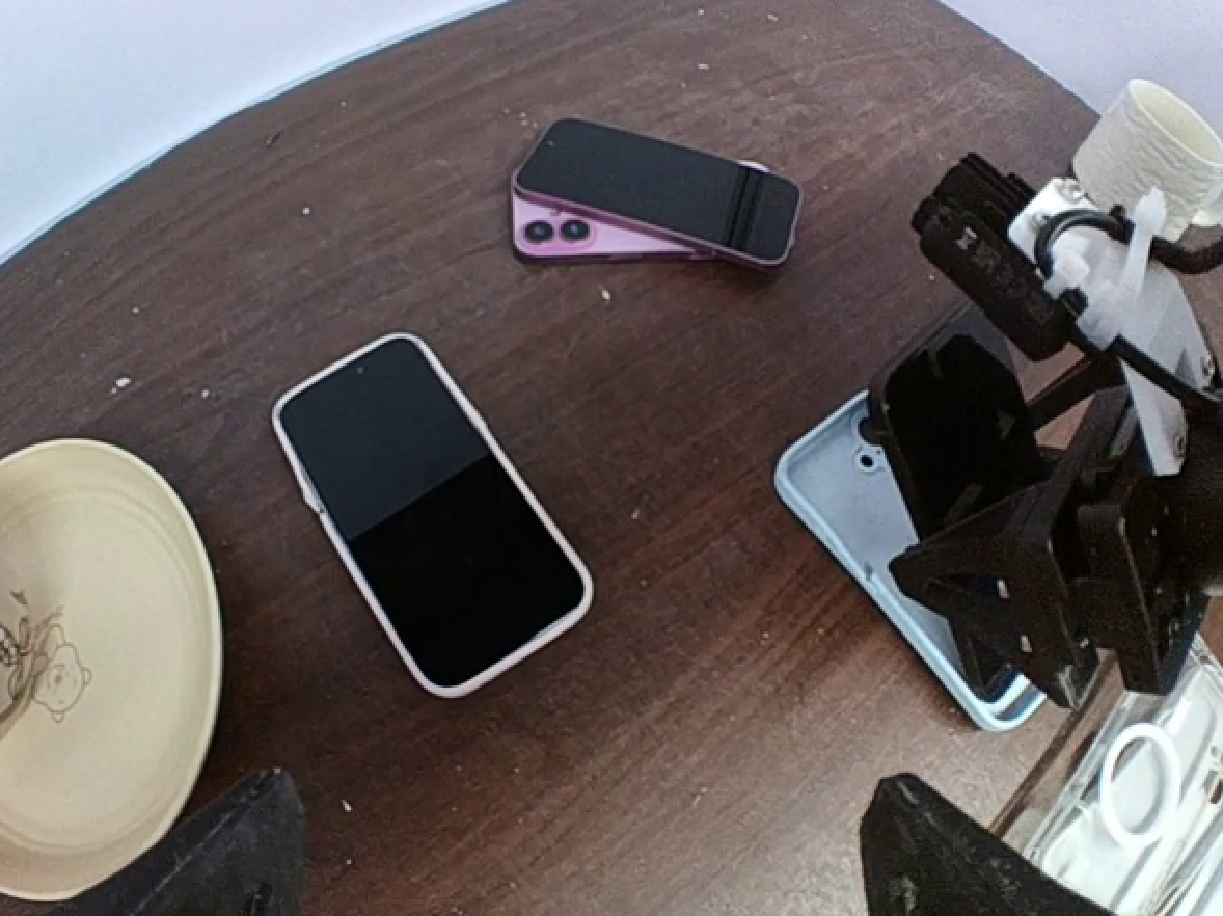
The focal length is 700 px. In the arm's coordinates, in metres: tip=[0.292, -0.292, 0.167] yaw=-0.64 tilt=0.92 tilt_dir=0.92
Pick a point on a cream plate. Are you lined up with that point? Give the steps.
Cream plate: pixel (94, 771)
Going straight down, the gripper lands at: (578, 815)
Error right in the picture ≈ -0.199 m
Error up in the picture ≈ -0.006 m (measured in the arm's xy plane; from this camera angle, the point appears above the landing spot)
Picture right, in the arm's axes = (cos(yaw), sin(yaw)) = (cos(-0.64), sin(-0.64)) = (0.802, -0.597)
Picture up, in the arm's axes = (-sin(yaw), cos(yaw)) = (0.597, 0.802)
Move = error right * picture right + error up * picture up = -0.199 * (0.802, -0.597) + (-0.006) * (0.597, 0.802) = (-0.163, 0.114) m
Goal = tip + move = (0.292, -0.292) + (-0.163, 0.114) = (0.129, -0.178) m
Distance to move = sqrt((-0.163)^2 + 0.114^2) = 0.199 m
Lined up (within 0.02 m)? 0.199 >= 0.02, so no
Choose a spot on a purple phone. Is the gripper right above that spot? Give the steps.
Purple phone: pixel (657, 190)
Going straight down, the gripper lands at: (578, 815)
Error right in the picture ≈ 0.040 m
Error up in the picture ≈ 0.290 m
Picture right, in the arm's axes = (cos(yaw), sin(yaw)) = (cos(-0.64), sin(-0.64)) = (0.802, -0.597)
Picture up, in the arm's axes = (-sin(yaw), cos(yaw)) = (0.597, 0.802)
Move = error right * picture right + error up * picture up = 0.040 * (0.802, -0.597) + 0.290 * (0.597, 0.802) = (0.205, 0.209) m
Goal = tip + move = (0.292, -0.292) + (0.205, 0.209) = (0.497, -0.083) m
Distance to move = sqrt(0.205^2 + 0.209^2) = 0.293 m
Lined up (within 0.02 m)? 0.293 >= 0.02, so no
